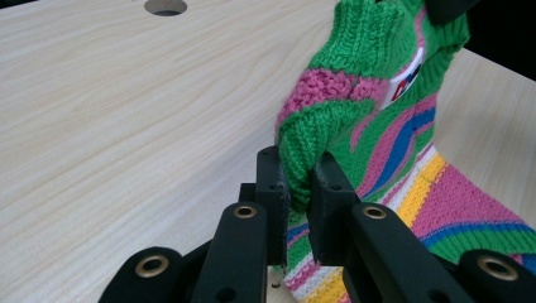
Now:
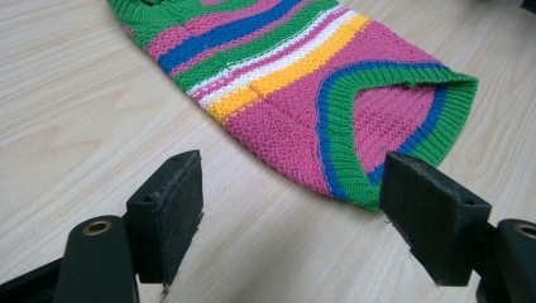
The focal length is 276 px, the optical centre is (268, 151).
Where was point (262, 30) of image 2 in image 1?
hidden
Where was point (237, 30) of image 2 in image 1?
hidden
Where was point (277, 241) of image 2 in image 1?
out of view
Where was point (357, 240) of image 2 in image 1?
out of view
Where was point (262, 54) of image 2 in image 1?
hidden
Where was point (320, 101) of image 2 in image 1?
hidden
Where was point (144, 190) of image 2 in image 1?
on the gripper
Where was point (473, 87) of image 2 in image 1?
out of view
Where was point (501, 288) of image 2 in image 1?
on the gripper
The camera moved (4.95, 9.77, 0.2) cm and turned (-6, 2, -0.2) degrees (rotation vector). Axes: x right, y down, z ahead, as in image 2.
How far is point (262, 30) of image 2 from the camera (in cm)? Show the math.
Same point in image 1: hidden, so can't triangulate
Estimated depth ≈ 20.3 cm
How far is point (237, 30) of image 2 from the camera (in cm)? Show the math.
Same point in image 1: hidden, so can't triangulate
Estimated depth ≈ 19.6 cm
